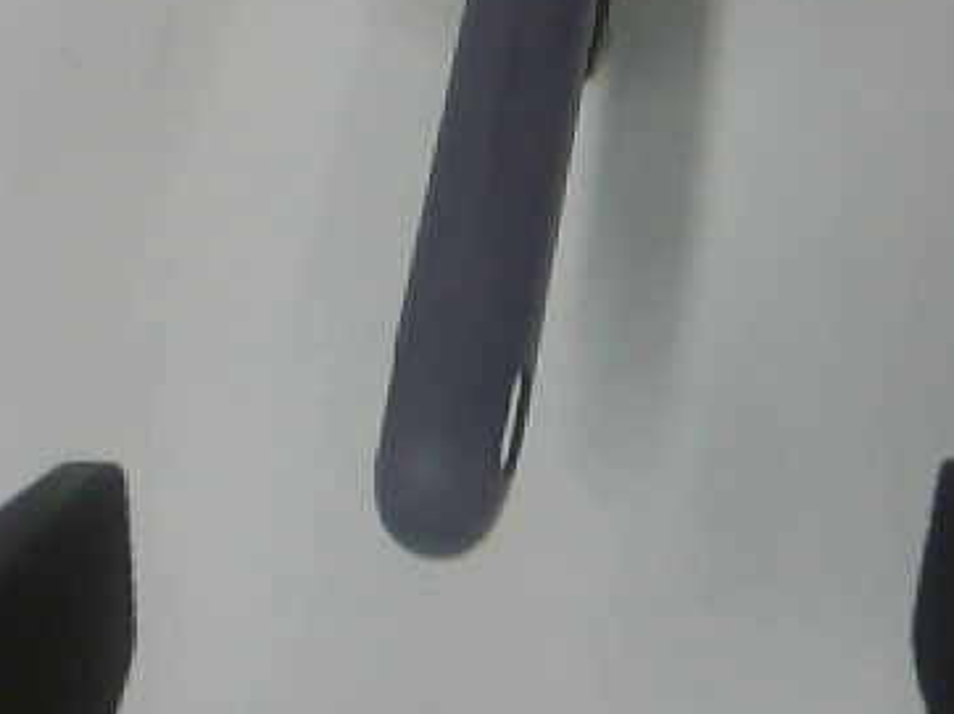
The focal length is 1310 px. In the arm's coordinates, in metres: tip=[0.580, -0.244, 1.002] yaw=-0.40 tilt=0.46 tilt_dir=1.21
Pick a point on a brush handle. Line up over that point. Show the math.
Brush handle: pixel (457, 404)
Spot straight below the gripper: (521, 437)
Gap right in the picture ≈ -0.013 m
Gap up in the picture ≈ 0.007 m
Picture right, in the arm's axes = (cos(yaw), sin(yaw)) = (cos(-0.40), sin(-0.40)) = (0.921, -0.389)
Picture up, in the arm's axes = (-sin(yaw), cos(yaw)) = (0.389, 0.921)
Move = gap right × picture right + gap up × picture up = -0.013 × (0.921, -0.389) + 0.007 × (0.389, 0.921) = (-0.009, 0.012) m
Target = tip + move = (0.580, -0.244) + (-0.009, 0.012) = (0.571, -0.232) m
Distance to move = √((-0.009)² + 0.012²) = 0.015 m
Lined up already (within 0.02 m)? 0.015 < 0.02, so yes
